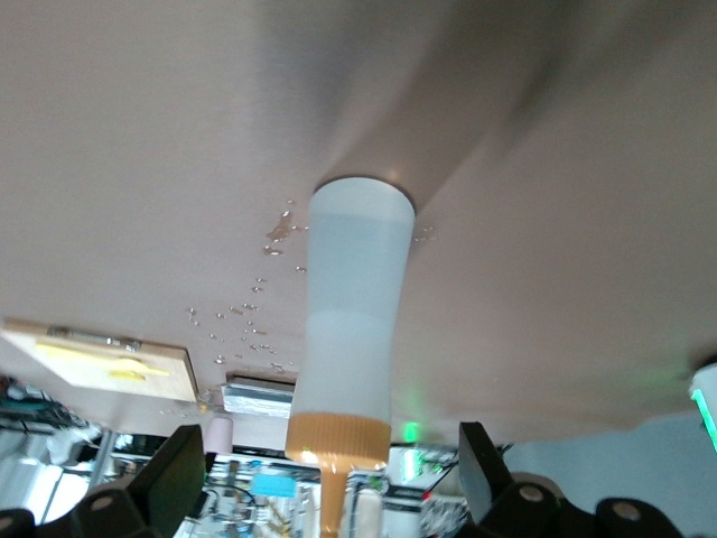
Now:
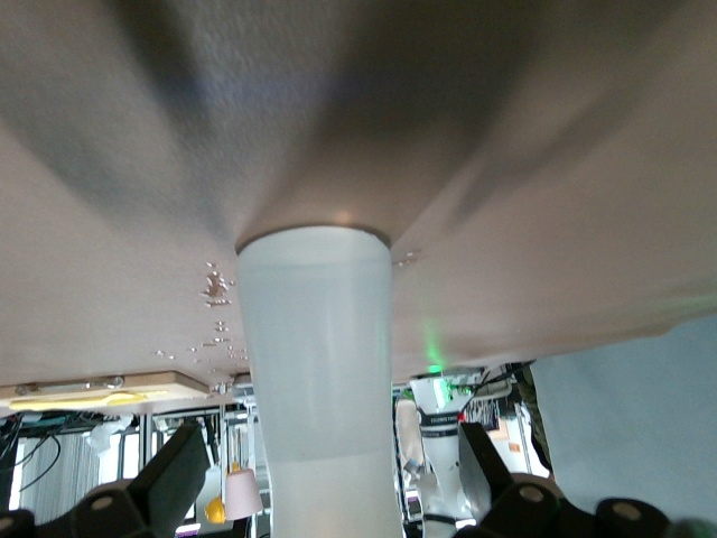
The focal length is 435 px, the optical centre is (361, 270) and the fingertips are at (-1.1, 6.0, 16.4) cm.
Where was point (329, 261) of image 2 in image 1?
[375, 214]
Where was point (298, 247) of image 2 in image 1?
[358, 195]
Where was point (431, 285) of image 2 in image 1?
[434, 278]
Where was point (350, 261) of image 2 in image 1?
[388, 218]
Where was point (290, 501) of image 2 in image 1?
[317, 355]
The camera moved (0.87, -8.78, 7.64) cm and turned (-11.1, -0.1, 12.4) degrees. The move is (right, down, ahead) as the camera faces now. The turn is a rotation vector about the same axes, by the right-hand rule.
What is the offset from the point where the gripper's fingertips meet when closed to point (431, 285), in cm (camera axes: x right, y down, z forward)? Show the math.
Match in image 1: (434, 278)
Lens distortion: small
Corrected for the turn = (434, 278) rotated by (11.1, 0.1, -12.4) degrees = (427, 177)
Disparity in y = 177 - 285 = -108 px
Pixels from centre = 177 - 270 = -93 px
Depth = (focal length * move down - pixels from centre * move ahead) / disparity = (435 * (-8.78) - (-93) * 7.64) / (-108) = (-3819.3 - (-710.52)) / (-108) = -3108.78 / (-108) = 28.8 cm
Right of the camera = (x - centre x) * depth / focal length = (431 - 361) * 28.8 / 435 = 4.6 cm
Down from the camera = (y - centre y) * depth / focal length = (285 - 270) * 28.8 / 435 = 1.0 cm
Offset = (right, down, depth) - fingertips = (4.6, 1.0, 28.8) - (-1.1, 6.0, 16.4) = (5.7, -5.0, 12.4) cm
Is that point where the fingertips would close? no
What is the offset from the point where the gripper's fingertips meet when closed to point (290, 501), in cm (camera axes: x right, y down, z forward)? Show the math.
Match in image 1: (317, 355)
Lens distortion: small
Corrected for the turn = (317, 355) rotated by (11.1, 0.1, -12.4) degrees = (329, 277)
Disparity in y = 277 - 501 = -224 px
Pixels from centre = 277 - 270 = 7 px
Depth = (focal length * move down - pixels from centre * move ahead) / disparity = (435 * (-8.78) - 7 * 7.64) / (-224) = (-3819.3 - 53.48) / (-224) = -3872.78 / (-224) = 17.3 cm
Right of the camera = (x - centre x) * depth / focal length = (290 - 361) * 17.3 / 435 = -2.8 cm
Down from the camera = (y - centre y) * depth / focal length = (501 - 270) * 17.3 / 435 = 9.2 cm
Offset = (right, down, depth) - fingertips = (-2.8, 9.2, 17.3) - (-1.1, 6.0, 16.4) = (-1.7, 3.2, 0.9) cm
Is that point where the fingertips would close? no
